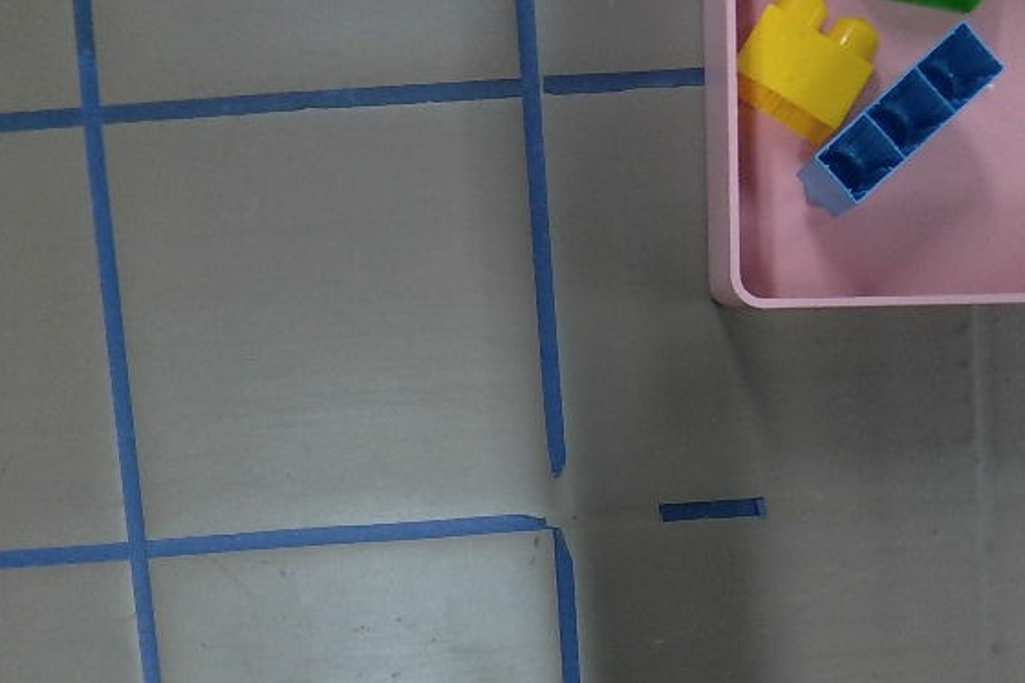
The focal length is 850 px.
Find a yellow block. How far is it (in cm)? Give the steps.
Position in the image: (804, 74)
Opposite edges: (754, 31), (858, 93)
Size in the image = √((858 - 754)² + (93 - 31)²) = 121 px
Real size ≈ 6.1 cm
Depth = focal length · real size / size in the image = 850 · 6.1 / 121 = 42.9 cm
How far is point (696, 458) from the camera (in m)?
0.479
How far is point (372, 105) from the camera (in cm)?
46.3
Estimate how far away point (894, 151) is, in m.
0.417
